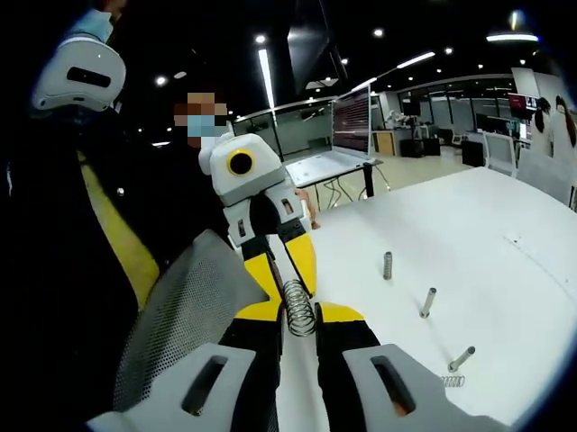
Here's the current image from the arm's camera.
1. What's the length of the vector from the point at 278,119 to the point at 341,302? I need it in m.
roughly 6.111 m
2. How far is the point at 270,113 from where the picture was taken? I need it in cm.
roughly 530.8 cm
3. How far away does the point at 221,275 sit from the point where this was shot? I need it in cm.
roughly 30.7 cm
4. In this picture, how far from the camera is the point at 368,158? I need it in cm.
roughly 54.0 cm
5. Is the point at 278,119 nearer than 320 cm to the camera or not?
no
